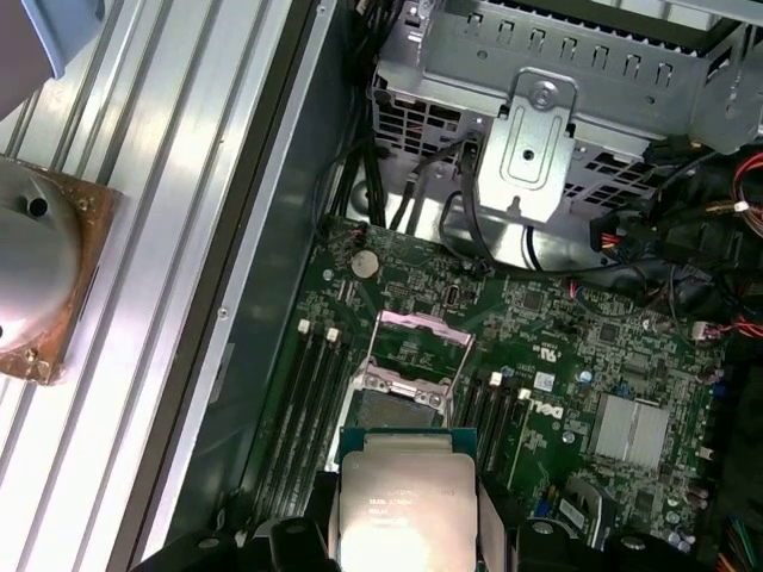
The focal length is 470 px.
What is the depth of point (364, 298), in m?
0.341
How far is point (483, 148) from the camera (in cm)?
27.6
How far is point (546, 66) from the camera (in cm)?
26.9
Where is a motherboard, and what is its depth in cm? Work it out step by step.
Position in the image: (581, 387)
Opposite edges: (277, 367), (708, 412)
Size in the image = sqrt((708 - 277)^2 + (412 - 367)^2) = 433 px
True size: about 30.5 cm
Distance from the camera = focal length * true size / size in the image = 470 * 30.5 / 433 = 33.1 cm
